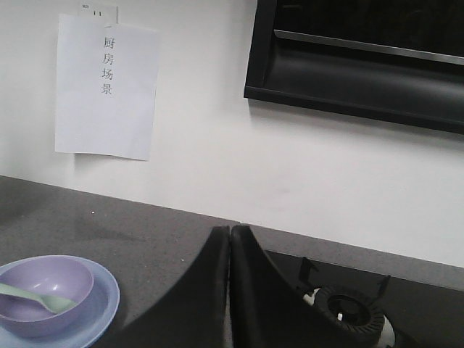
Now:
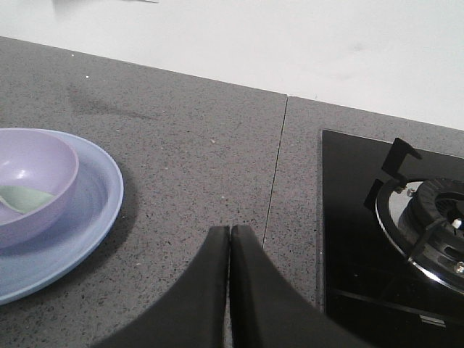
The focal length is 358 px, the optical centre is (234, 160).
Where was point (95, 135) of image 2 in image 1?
[98, 257]
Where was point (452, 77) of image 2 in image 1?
[350, 211]
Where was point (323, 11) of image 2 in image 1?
[259, 168]
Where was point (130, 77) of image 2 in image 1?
[124, 211]
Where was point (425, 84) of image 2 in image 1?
[333, 215]
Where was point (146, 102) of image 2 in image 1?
[135, 231]
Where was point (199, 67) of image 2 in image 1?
[176, 202]
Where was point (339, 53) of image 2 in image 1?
[273, 194]
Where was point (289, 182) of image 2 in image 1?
hidden
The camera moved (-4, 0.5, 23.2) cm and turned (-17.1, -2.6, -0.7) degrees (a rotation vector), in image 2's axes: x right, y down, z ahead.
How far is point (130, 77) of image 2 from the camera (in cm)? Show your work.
Same point in image 1: (124, 211)
Lens distortion: small
With the camera's turn undone = (124, 211) rotated by (17.1, 2.6, 0.7) degrees = (141, 102)
Disparity in y = 102 - 77 = 25 px
Pixels from centre = 102 - 160 = -58 px
Depth = (focal length * move down - pixels from centre * move ahead) / disparity = (358 * 0.5 - (-58) * 23.2) / 25 = (179 - (-1345.6)) / 25 = 1524.6 / 25 = 61.0 cm
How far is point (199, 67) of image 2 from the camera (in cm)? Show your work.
Same point in image 1: (176, 202)
Lens distortion: small
With the camera's turn undone = (176, 202) rotated by (17.1, 2.6, 0.7) degrees = (192, 94)
Disparity in y = 94 - 67 = 27 px
Pixels from centre = 94 - 160 = -66 px
Depth = (focal length * move down - pixels from centre * move ahead) / disparity = (358 * 0.5 - (-66) * 23.2) / 27 = (179 - (-1531.2)) / 27 = 1710.2 / 27 = 63.3 cm
